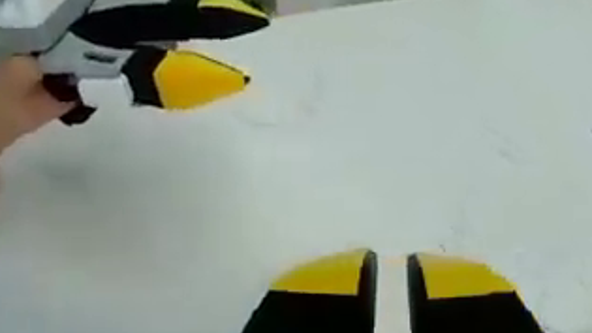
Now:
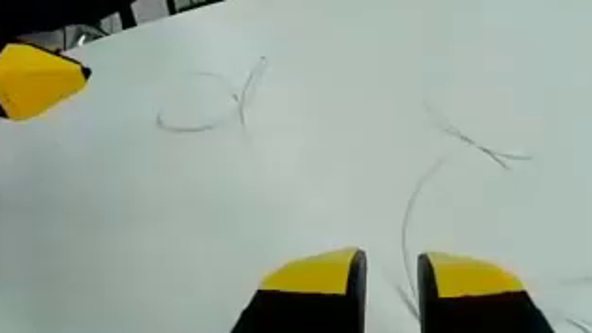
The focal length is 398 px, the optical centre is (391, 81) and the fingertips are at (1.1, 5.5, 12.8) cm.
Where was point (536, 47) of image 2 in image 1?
[546, 78]
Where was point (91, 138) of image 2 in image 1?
[148, 131]
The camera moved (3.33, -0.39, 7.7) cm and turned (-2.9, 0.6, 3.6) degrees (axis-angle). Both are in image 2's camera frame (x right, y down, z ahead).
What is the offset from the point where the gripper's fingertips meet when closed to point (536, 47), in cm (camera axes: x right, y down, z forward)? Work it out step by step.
Match in image 1: (546, 78)
Lens distortion: small
Corrected for the turn = (546, 78) rotated by (2.9, -0.6, -3.6) degrees = (540, 48)
Parallax in x = 540 - 536 = 4 px, too small to triangulate
Depth by eye ≈ 35.0 cm
Right of the camera ≈ 13.4 cm
Down from the camera ≈ -3.1 cm
From the fingertips = (right, down, depth) - fingertips = (13.4, -3.1, 35.0) - (1.1, 5.5, 12.8) = (12.3, -8.6, 22.2) cm
Would the fingertips close on that exact spot? no
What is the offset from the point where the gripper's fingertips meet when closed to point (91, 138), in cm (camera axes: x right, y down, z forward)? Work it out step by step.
Match in image 1: (148, 131)
Lens distortion: too large to triangulate
Depth by eye ≈ 23.8 cm
Right of the camera ≈ -22.9 cm
Down from the camera ≈ 4.3 cm
From the fingertips = (right, down, depth) - fingertips = (-22.9, 4.3, 23.8) - (1.1, 5.5, 12.8) = (-24.0, -1.2, 11.0) cm
Would the fingertips close on that exact spot? no
